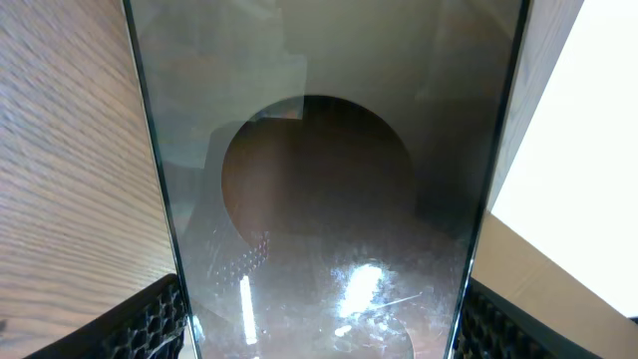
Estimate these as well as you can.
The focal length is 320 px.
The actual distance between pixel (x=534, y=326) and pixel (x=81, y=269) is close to 8.1 in.
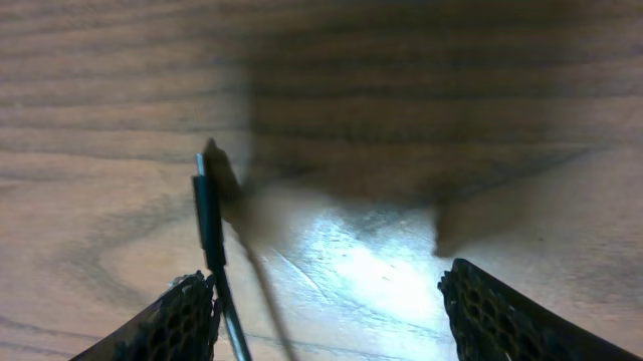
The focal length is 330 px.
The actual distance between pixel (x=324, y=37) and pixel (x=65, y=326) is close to 6.6 in.
